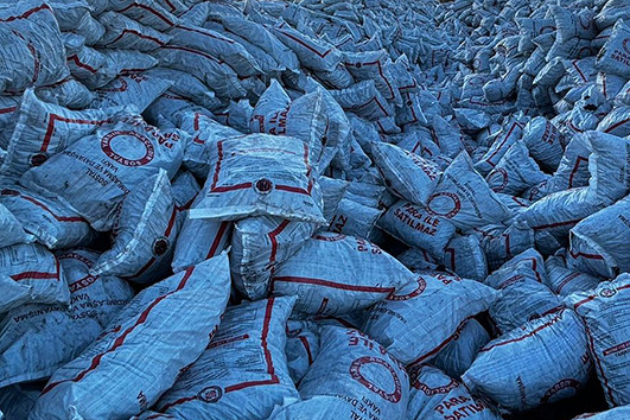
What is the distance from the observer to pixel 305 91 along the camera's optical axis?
4288mm

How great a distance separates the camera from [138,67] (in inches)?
145

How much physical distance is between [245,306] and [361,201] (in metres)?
1.10

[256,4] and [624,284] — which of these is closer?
[624,284]

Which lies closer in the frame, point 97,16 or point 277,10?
point 97,16

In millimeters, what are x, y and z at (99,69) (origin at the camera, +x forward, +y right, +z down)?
(3357, -1103, -761)

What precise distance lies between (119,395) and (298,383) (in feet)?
1.87

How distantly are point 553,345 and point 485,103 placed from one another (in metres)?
5.39

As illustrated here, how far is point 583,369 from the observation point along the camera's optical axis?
2.14m

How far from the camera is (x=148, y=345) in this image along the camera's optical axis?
6.17 ft

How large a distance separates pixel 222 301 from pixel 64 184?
913 millimetres

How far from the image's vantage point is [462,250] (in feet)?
9.77

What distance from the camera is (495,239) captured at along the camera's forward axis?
308 cm

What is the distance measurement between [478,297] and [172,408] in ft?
4.18

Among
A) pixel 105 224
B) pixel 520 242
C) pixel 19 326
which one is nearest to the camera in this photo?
pixel 19 326

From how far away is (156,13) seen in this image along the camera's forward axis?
3759 millimetres

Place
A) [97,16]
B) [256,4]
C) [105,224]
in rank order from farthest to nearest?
[256,4] → [97,16] → [105,224]

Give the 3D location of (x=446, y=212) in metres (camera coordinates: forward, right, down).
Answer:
(3.15, 0.74, 0.01)

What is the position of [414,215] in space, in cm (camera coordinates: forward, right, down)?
(315, 56, 3)

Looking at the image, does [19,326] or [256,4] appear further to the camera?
[256,4]

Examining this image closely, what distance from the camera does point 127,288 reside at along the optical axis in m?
2.40

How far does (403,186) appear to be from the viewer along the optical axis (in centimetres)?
317

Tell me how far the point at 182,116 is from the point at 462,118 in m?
3.78
